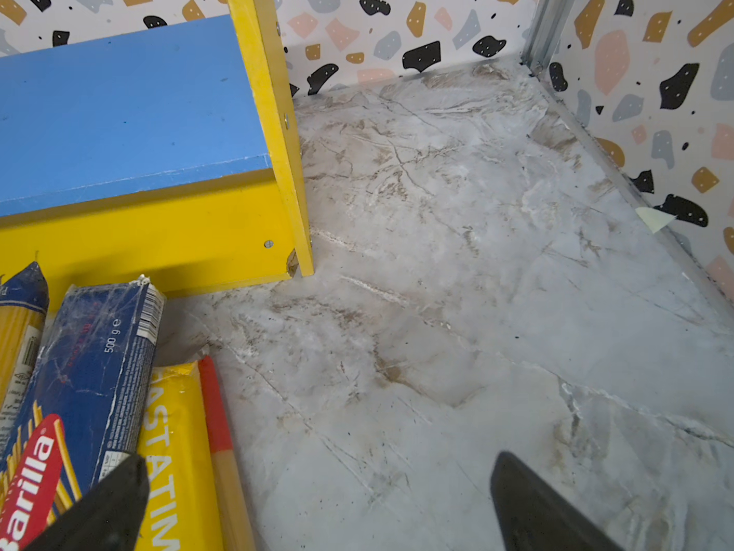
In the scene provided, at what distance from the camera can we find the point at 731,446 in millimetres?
277

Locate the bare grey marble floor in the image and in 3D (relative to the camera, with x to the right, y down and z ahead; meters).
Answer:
(477, 287), at (0.097, 0.010, 0.336)

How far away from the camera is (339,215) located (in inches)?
14.89

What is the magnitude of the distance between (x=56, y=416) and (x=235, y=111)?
0.708 feet

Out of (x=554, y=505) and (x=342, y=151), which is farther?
(x=342, y=151)

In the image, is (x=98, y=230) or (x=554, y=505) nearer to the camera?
(x=554, y=505)

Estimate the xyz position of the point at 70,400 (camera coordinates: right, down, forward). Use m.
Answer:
(-0.183, 0.072, 0.193)

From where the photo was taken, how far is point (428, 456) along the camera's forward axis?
0.871ft

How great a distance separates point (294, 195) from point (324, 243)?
115 mm

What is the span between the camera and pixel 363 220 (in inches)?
14.76

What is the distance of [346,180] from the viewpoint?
0.404m

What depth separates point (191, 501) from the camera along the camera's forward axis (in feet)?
0.652

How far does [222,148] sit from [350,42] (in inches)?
13.85

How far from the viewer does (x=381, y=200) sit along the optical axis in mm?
388

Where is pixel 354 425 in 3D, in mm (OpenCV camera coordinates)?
(-12, 109, 274)

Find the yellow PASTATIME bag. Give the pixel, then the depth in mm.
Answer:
(175, 449), 213 mm

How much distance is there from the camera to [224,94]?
0.246 m

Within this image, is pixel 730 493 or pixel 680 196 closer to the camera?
pixel 730 493

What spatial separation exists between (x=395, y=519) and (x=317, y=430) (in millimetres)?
76
